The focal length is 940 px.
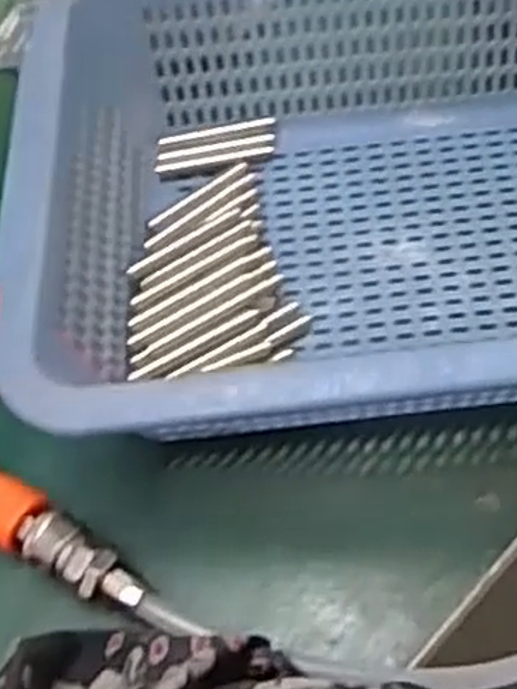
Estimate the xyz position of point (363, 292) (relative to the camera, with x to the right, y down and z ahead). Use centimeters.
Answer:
(4.8, -2.4, 42.4)

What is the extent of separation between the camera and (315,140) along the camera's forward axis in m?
0.468

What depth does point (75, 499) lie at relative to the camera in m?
0.421

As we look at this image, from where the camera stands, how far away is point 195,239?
42.3 cm

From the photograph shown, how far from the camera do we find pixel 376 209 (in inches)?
17.59

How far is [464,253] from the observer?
0.428 m

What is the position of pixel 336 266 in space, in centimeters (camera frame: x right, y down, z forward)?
(3.7, -3.7, 43.4)

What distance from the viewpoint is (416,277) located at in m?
0.425

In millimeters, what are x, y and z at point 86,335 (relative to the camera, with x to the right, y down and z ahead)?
(-65, -5, 366)

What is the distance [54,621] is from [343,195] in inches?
8.89

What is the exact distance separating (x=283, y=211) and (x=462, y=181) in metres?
0.089

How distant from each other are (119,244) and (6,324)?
3.87 inches

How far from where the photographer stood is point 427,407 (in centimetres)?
37.0

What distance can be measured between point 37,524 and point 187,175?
189mm

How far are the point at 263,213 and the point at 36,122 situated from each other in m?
0.124

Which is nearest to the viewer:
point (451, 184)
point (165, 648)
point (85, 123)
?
point (165, 648)

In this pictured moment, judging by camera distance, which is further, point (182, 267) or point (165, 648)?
point (182, 267)

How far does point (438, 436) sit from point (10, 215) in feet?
0.635

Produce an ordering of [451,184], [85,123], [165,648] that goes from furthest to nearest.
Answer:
[451,184]
[85,123]
[165,648]

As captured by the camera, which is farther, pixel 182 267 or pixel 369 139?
pixel 369 139

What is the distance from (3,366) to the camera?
0.316 m

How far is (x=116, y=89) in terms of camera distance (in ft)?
1.431
